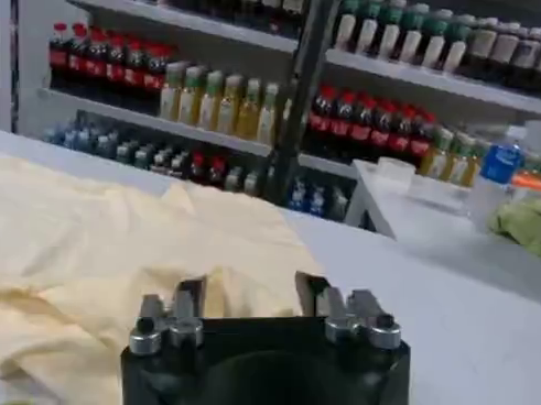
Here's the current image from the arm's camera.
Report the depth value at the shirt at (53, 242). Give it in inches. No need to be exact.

13 inches

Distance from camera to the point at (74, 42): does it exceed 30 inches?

yes

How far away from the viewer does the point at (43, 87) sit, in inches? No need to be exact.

49 inches

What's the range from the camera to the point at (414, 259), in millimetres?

517 millimetres

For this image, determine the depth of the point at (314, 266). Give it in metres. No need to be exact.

0.41 metres

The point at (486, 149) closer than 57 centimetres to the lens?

no

